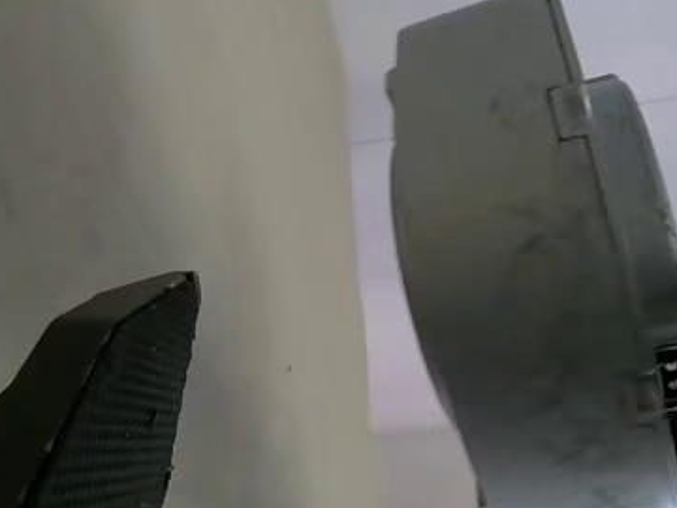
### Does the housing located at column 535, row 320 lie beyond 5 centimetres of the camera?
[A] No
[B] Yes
B

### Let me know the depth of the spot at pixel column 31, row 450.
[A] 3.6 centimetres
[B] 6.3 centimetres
B

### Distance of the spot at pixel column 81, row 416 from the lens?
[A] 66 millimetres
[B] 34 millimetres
A

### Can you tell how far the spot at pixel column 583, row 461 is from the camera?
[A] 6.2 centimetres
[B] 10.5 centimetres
B

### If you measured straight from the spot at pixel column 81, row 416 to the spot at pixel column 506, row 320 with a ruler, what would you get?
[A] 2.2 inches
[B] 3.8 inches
A

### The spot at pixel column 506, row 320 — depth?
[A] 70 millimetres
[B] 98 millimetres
B

